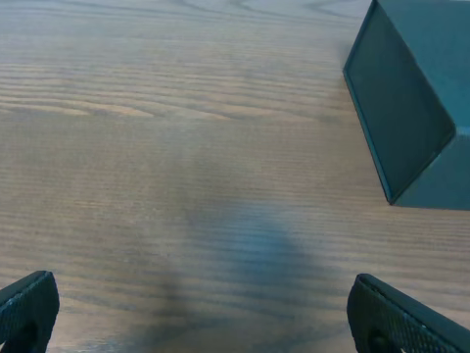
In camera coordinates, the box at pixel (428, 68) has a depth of 223 mm.
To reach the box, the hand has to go right.
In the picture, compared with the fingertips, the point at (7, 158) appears higher.
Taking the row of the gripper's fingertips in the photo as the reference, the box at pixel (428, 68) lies above it.
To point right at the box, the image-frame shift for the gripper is up.
